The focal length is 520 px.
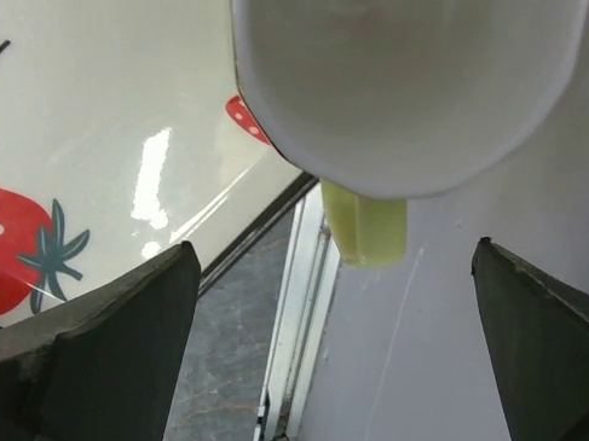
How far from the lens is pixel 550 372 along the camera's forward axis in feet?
0.31

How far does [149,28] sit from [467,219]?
0.475 feet

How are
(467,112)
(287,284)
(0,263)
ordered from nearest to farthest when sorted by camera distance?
(467,112) → (0,263) → (287,284)

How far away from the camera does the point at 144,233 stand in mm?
249

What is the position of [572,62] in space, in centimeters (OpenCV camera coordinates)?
(6.6, -3.8, 11.7)

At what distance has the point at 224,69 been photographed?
0.717 feet

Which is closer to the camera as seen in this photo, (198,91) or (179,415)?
(198,91)

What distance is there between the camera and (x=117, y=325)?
10.1cm

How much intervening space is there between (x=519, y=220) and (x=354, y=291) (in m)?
0.16

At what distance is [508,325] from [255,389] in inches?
8.68

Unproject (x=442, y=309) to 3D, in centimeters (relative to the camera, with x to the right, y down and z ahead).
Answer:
(6.2, 3.7, 21.6)

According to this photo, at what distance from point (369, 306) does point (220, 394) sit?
101mm

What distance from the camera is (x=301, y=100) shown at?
0.402 ft

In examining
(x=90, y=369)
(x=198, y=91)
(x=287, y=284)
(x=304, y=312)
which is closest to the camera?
(x=90, y=369)

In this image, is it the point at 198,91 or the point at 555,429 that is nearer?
the point at 555,429

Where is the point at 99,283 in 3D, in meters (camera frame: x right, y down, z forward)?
(-0.091, 0.029, 0.257)

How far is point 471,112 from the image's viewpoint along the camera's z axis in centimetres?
12.9

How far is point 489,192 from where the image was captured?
183 millimetres

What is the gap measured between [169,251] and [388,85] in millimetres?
74

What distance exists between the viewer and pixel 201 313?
0.28m

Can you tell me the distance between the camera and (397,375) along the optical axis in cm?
25.7

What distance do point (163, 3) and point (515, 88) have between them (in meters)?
0.14
